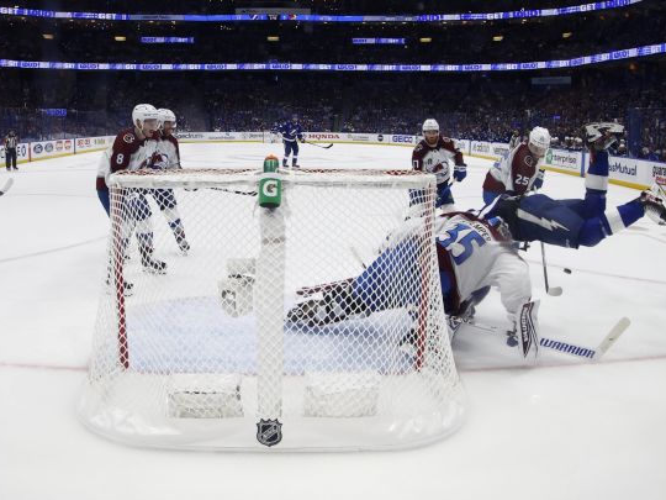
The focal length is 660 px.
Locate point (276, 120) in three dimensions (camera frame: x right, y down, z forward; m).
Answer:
(-2.83, -6.52, 33.46)

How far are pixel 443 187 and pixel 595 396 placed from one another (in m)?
3.71

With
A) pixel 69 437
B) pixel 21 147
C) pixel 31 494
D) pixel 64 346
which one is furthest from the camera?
pixel 21 147

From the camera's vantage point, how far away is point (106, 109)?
120 feet

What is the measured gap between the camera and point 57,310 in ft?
14.8

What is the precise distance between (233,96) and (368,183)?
36.2m

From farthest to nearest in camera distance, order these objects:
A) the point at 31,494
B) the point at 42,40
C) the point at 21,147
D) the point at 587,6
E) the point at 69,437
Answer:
the point at 42,40, the point at 587,6, the point at 21,147, the point at 69,437, the point at 31,494

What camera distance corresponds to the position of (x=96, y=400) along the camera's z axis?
2.93 metres

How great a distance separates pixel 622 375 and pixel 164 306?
272cm

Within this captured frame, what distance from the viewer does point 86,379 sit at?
3147 mm

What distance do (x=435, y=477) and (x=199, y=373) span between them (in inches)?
50.2

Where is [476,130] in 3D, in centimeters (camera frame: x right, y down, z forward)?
(630, -525, 2925)

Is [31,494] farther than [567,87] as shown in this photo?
No

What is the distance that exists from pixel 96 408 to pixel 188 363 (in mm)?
611

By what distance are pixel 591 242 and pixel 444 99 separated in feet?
110

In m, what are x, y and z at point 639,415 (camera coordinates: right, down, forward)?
(1.38, 0.74, 3.01)

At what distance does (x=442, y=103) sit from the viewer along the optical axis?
1420 inches

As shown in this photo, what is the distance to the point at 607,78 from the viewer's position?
95.7 feet

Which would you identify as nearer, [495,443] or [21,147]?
[495,443]

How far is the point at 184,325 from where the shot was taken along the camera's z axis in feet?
12.9

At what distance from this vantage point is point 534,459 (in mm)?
2588

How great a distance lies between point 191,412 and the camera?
2763mm

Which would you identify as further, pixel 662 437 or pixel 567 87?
pixel 567 87
